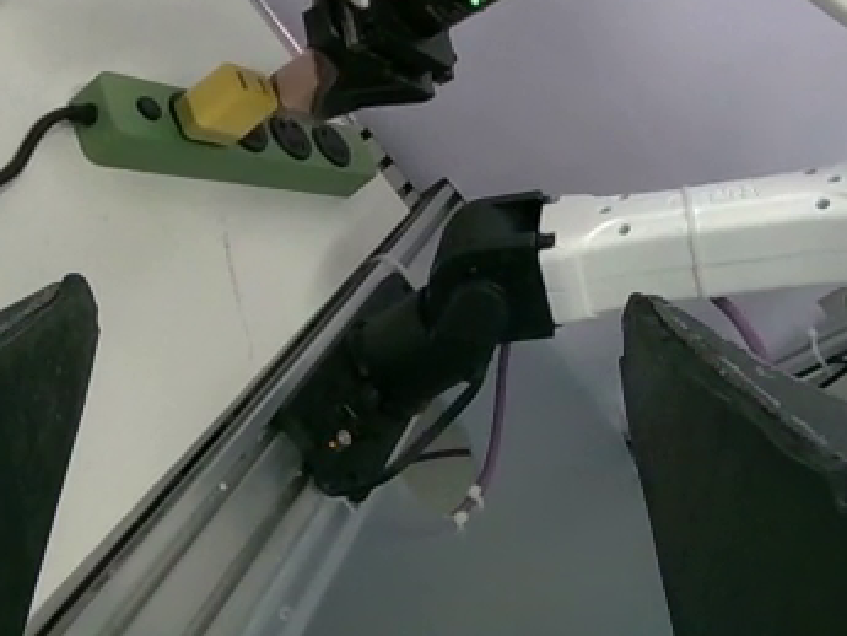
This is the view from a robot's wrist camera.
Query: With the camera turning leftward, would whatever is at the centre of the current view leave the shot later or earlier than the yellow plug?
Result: earlier
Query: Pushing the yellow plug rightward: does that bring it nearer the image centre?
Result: yes
